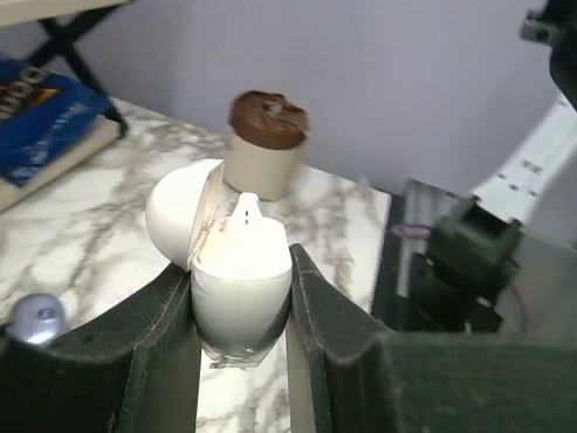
Q: How far does point <241, 297> lie from the point of view of this shot in cm?
A: It's roughly 9.8 cm from the lens.
Q: What is the range offset of point <567, 217> behind point <183, 363> in cm?
A: Something like 66.7 cm.
Q: Estimate how far from the lens point <196, 334> is. Give it in cm.
A: Maybe 10.9 cm.
Q: If I'm looking through this camera, how far away is point <431, 253> in cm?
A: The depth is 48.0 cm.
Q: I'd like to know the distance between point <241, 297> and point <431, 253>. Give it in cm.
A: 41.3 cm
